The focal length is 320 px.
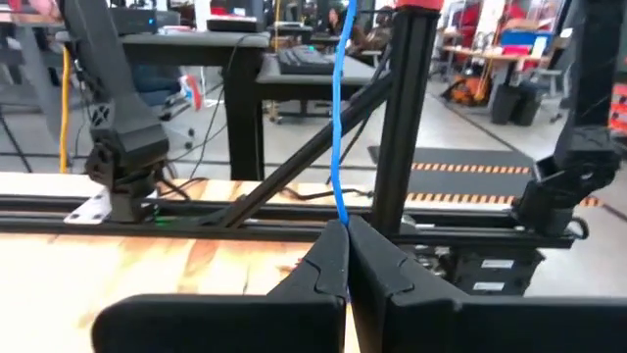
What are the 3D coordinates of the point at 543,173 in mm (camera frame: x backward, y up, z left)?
(-459, 9, -332)

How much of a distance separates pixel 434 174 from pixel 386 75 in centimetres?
210.9

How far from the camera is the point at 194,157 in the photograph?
93.78 inches

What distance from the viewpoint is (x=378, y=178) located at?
0.418 metres

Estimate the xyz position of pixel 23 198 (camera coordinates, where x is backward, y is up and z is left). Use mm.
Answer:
(-477, -29, 445)

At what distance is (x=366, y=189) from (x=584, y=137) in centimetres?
31.7

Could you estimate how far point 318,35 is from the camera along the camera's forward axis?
3.110 m

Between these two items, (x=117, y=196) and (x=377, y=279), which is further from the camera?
(x=117, y=196)

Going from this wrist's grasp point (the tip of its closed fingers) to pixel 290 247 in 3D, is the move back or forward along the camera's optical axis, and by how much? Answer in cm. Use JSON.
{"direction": "forward", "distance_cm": 32.5}

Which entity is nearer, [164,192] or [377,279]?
[377,279]

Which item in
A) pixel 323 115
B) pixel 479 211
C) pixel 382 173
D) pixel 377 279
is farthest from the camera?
pixel 323 115

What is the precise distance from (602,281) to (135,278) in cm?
194.2

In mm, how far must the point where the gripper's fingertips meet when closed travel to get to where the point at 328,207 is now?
393

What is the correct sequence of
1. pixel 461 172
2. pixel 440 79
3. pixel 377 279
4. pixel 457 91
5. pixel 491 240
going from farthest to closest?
pixel 440 79
pixel 457 91
pixel 461 172
pixel 491 240
pixel 377 279

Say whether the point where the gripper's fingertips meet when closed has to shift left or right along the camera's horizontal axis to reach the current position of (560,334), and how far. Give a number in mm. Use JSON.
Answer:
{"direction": "right", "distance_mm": 17}

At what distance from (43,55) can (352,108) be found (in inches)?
107.04

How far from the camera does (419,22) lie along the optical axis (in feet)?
1.077

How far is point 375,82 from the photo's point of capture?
1.197 feet

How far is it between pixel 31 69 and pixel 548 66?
5.042 metres

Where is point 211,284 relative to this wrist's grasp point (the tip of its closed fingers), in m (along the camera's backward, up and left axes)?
(-0.258, -0.103, 0.132)

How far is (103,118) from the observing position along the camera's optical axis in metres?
0.384

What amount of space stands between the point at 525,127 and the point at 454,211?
388.9 cm

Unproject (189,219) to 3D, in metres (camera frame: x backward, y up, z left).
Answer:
(-0.454, -0.057, 0.181)

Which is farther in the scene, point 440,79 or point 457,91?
point 440,79

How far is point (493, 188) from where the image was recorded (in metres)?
2.151

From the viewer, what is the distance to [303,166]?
1.319ft

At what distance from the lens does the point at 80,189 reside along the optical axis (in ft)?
1.736
